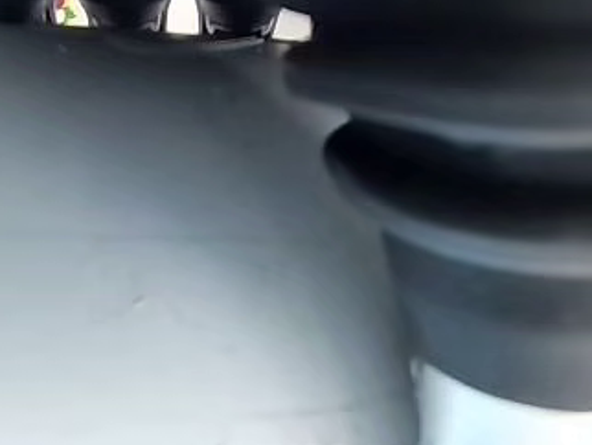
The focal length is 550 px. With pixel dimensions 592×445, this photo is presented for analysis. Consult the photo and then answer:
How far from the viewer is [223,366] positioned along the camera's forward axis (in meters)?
0.073

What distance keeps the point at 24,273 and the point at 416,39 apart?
5.4 cm

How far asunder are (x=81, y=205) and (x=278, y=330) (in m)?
0.032

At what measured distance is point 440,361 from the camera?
2.79 inches

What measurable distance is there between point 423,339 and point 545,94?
34mm

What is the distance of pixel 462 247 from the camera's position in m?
0.059

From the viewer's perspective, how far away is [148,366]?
0.070 metres

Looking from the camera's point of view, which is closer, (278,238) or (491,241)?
(491,241)

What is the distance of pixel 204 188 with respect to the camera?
0.076m

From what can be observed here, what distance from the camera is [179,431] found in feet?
0.230

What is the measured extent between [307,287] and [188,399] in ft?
0.071

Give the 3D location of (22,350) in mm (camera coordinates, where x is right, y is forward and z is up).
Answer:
(-34, 66, -16)

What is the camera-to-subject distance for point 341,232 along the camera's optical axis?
80 mm

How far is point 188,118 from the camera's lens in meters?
0.078

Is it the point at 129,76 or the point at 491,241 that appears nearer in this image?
the point at 491,241

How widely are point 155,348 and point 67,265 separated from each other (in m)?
0.016

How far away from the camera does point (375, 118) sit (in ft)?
0.194

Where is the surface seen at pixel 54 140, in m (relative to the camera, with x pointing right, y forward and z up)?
(-0.034, 0.074, 0.011)

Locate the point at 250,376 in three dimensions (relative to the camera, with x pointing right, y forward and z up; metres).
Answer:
(-0.006, 0.073, -0.020)

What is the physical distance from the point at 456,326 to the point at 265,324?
0.92 inches
